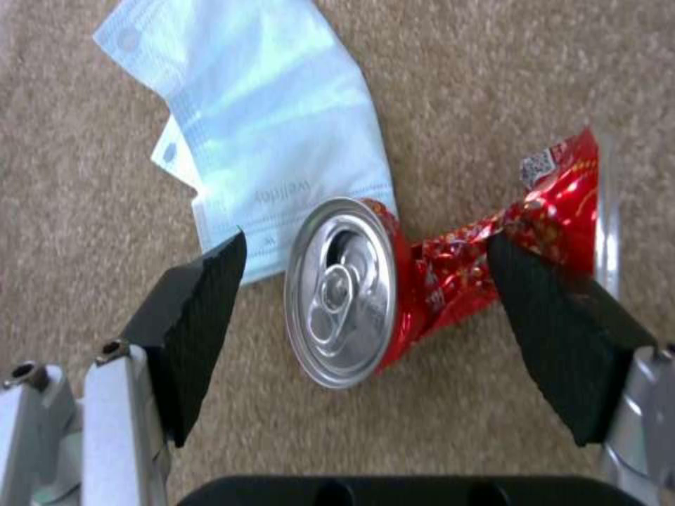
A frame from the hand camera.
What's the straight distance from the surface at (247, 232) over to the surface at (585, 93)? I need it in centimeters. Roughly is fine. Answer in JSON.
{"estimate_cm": 15}
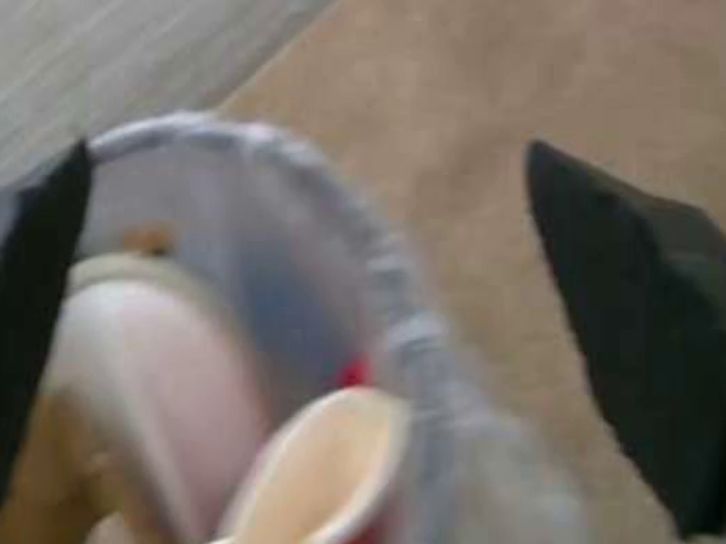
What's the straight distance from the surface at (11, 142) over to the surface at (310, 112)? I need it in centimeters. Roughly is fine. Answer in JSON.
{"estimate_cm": 40}
